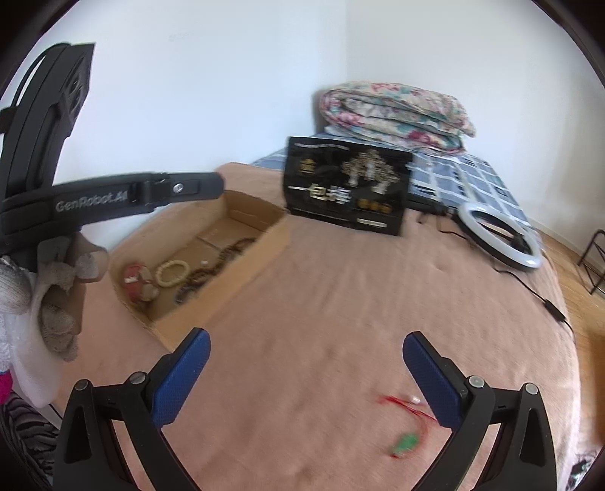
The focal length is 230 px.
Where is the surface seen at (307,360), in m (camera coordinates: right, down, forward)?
(0.004, 0.107, 0.239)

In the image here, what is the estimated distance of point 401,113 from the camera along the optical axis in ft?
2.747

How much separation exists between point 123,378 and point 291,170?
43.6cm

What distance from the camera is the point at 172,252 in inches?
14.16

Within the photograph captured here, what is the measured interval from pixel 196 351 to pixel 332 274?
262 mm

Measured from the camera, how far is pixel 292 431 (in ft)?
0.596

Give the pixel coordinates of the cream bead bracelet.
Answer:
(173,273)

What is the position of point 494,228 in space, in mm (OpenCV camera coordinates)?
(472, -85, 430)

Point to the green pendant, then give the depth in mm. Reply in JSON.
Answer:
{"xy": [407, 442], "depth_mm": 163}

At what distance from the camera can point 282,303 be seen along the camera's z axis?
0.978ft

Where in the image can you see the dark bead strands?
(223,261)

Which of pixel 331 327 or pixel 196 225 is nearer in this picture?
pixel 331 327

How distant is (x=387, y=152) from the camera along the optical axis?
0.338 m

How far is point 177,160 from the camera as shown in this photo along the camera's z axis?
484 millimetres

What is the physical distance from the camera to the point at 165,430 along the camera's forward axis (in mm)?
166

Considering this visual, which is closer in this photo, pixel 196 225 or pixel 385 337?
pixel 385 337

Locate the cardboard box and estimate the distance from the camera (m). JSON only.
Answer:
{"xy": [261, 242], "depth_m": 0.299}

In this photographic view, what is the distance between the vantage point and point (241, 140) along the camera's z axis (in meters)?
0.663

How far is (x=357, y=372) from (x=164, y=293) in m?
0.283

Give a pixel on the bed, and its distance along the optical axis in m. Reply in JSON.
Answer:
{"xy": [340, 287], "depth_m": 0.317}

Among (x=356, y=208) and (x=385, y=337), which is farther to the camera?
(x=356, y=208)

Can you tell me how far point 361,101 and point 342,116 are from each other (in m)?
0.125
